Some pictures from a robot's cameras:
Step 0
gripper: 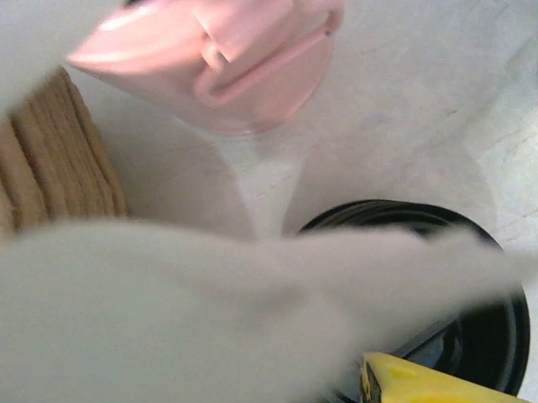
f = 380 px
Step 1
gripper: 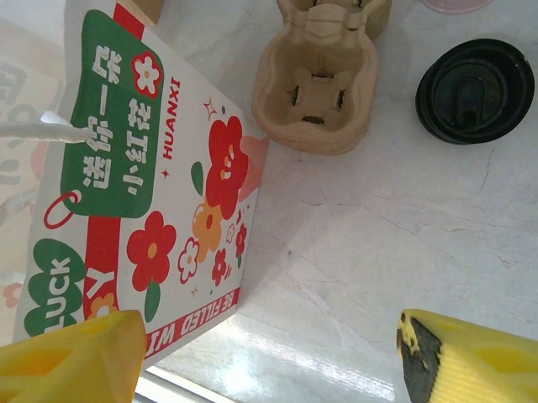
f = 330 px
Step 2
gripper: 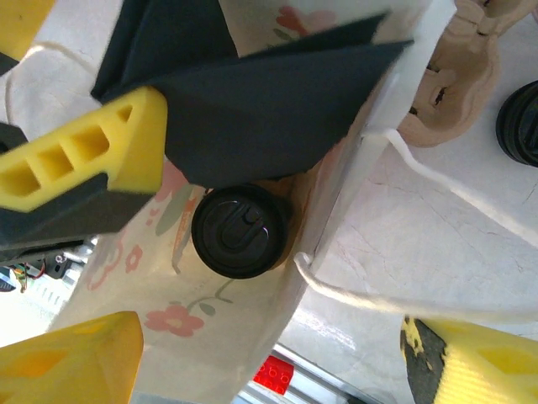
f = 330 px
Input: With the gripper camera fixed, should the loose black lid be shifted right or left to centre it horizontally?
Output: left
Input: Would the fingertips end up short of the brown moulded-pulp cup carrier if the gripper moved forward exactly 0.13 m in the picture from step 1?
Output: Yes
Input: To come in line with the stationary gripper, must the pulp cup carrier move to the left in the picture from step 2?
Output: Yes
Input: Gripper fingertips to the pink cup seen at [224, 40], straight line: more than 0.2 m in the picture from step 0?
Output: No
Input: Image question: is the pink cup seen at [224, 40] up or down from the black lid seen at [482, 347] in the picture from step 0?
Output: up
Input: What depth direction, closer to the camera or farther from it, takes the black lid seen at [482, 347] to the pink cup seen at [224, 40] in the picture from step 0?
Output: closer
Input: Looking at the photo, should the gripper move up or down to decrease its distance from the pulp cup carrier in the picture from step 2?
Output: up
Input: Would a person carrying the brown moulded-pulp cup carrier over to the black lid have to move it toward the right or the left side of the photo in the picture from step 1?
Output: right
